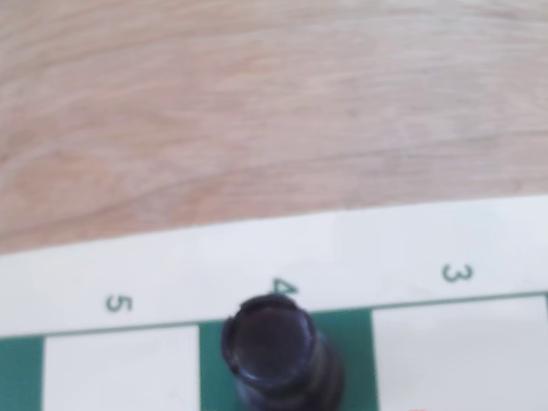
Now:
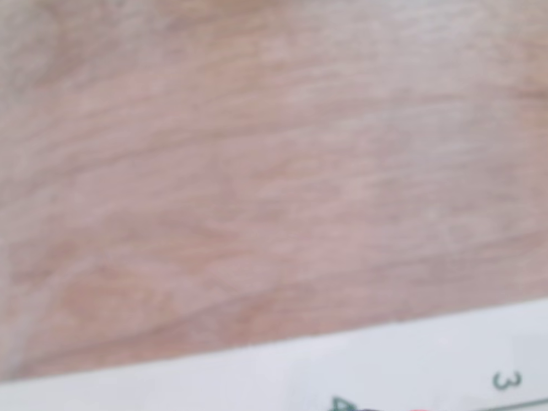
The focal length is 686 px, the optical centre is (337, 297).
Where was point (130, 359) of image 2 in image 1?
[75, 238]
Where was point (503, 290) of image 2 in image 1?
[458, 186]
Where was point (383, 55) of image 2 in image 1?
out of view
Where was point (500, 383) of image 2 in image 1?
[449, 275]
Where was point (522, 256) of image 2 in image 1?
[479, 155]
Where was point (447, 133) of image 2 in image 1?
[411, 40]
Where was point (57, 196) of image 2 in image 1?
[23, 88]
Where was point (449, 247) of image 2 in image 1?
[405, 142]
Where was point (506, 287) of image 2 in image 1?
[462, 183]
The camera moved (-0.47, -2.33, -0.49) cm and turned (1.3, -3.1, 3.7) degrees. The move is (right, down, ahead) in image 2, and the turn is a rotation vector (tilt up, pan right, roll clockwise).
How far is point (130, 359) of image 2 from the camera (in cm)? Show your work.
In image 1: (75, 238)
Lens distortion: too large to triangulate
Estimated depth ≈ 16.9 cm
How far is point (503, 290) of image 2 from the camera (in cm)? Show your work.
In image 1: (458, 186)
Lens distortion: small
Corrected for the turn = (458, 186) rotated by (-1.3, 3.1, -3.7) degrees = (489, 192)
Shift in y = 192 - 290 = -98 px
Pixels from centre = 192 - 297 = -105 px
Depth = (focal length · move down - pixels from centre · move ahead) / shift = (686 · (-2.33) - (-105) · (-0.49)) / (-98) = (-1598.38 - 51.45) / (-98) = -1649.83 / (-98) = 16.8 cm
